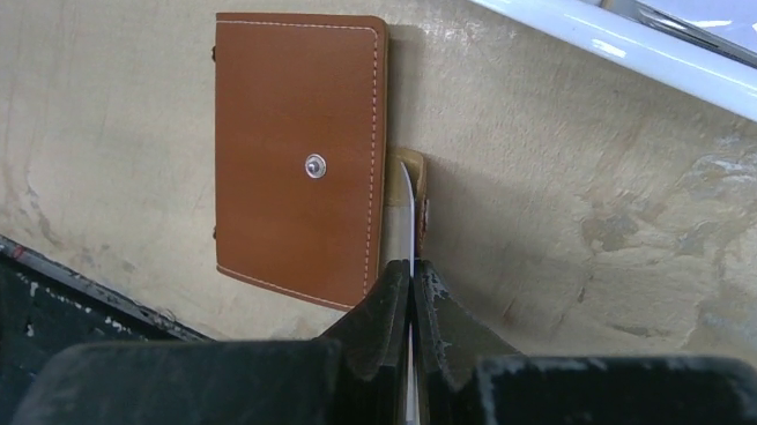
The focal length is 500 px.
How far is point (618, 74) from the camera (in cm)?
14.3
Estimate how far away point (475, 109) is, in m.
0.16
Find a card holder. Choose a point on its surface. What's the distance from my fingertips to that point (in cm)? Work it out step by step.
Where the fingertips would meet: at (413, 276), depth ≈ 14.8 cm
Card holder: at (299, 61), depth ≈ 17.2 cm
Ahead = object depth − fingertip depth = 17.2 − 14.8 = 2.4 cm
Right of the fingertips ≈ -3.9 cm
Down from the fingertips ≈ -6.9 cm
Distance = √(ahead² + right² + down²) = √(2.4² + (-3.9)² + (-6.9)²) = 8.3 cm
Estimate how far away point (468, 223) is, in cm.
17.2
